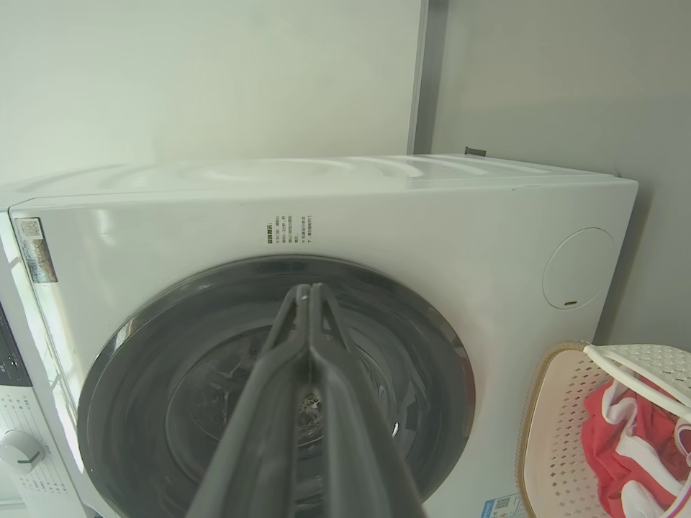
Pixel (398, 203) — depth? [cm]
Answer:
Close to 39.2 cm.
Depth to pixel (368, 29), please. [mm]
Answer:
Roughly 869 mm from the viewpoint.
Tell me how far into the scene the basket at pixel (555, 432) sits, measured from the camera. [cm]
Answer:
Maybe 46.3 cm.
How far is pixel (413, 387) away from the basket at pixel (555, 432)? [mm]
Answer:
205 mm
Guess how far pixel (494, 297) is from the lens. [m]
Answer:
0.443 m from the camera.
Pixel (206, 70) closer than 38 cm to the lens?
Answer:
Nope.
